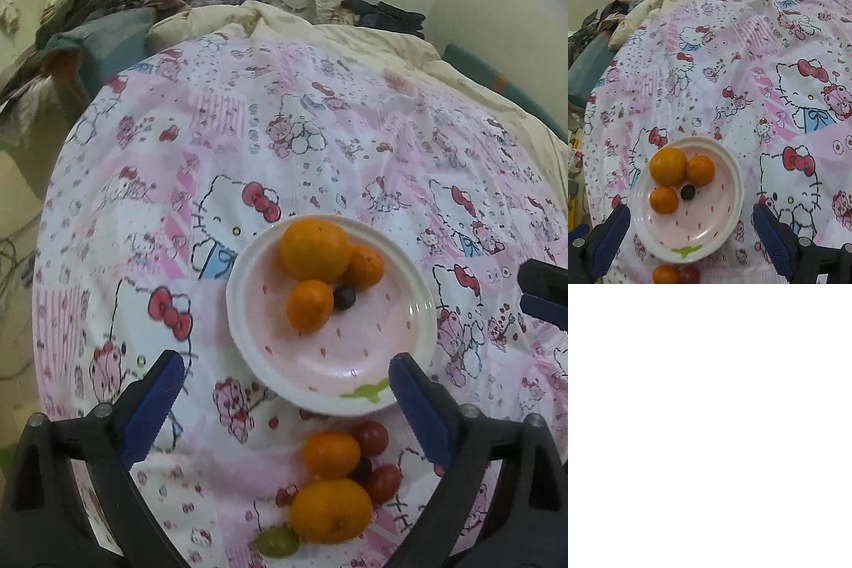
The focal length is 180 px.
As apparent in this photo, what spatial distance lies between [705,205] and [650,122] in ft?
0.733

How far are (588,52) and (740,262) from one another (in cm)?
78.0

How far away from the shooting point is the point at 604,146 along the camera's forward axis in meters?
0.389

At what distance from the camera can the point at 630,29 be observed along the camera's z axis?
2.059 feet

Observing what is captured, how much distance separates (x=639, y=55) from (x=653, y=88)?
0.607 feet

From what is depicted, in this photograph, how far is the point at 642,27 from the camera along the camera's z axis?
553 millimetres

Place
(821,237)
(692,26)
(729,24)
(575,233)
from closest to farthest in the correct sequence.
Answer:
(821,237) < (575,233) < (729,24) < (692,26)

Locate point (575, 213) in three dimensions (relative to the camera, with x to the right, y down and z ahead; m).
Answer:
(-1.093, 0.561, 1.048)

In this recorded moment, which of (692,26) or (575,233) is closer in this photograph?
(575,233)

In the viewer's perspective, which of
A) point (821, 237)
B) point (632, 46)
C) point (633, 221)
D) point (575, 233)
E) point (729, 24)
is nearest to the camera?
point (821, 237)

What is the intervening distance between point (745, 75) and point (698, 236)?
0.921 feet

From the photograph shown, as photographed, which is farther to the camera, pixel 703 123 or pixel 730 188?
pixel 703 123

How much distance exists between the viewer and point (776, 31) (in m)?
0.295

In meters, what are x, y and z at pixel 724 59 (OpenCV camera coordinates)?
(0.034, -0.181, 0.356)

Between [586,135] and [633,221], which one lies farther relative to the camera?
[586,135]

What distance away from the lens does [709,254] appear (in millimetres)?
184

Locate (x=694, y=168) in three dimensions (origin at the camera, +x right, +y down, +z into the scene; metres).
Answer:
(-0.022, 0.038, 0.249)

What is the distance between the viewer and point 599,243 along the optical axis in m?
0.059

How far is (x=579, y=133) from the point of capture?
6.513ft

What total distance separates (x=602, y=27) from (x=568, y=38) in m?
0.208

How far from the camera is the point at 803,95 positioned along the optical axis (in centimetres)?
23.5

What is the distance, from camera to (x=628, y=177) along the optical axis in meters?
0.329

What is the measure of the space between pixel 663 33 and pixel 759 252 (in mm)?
591
